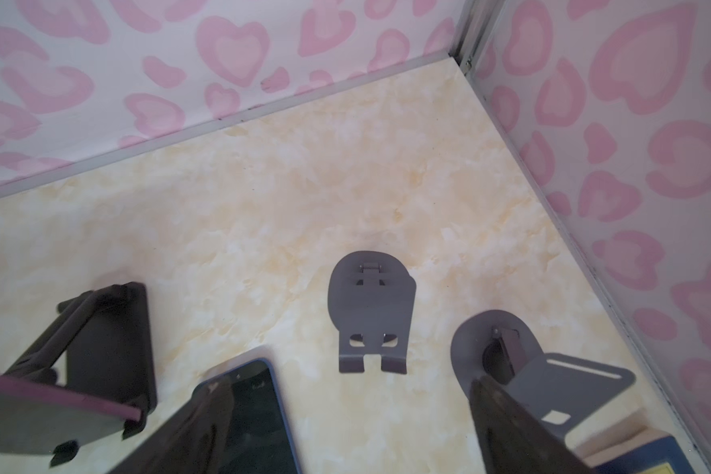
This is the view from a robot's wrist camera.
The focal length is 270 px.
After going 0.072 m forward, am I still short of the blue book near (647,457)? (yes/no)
No
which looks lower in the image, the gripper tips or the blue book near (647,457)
The blue book near (647,457) is lower in the image.
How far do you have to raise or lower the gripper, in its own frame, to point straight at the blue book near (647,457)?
In the gripper's own frame, the vertical correction needed to align with the blue book near (647,457) is 150 mm down.
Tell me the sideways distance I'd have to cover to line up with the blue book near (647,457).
Roughly 235 mm to the right for the blue book near (647,457).
